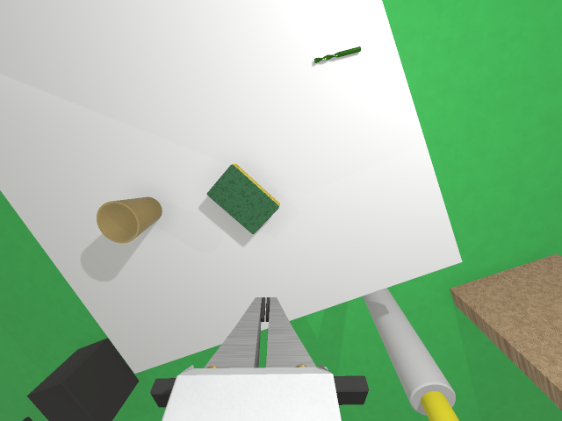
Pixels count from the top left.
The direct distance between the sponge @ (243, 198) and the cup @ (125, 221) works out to 20.8 cm.
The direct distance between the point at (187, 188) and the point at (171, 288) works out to 21.1 cm.
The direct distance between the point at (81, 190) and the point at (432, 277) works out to 154.2 cm.
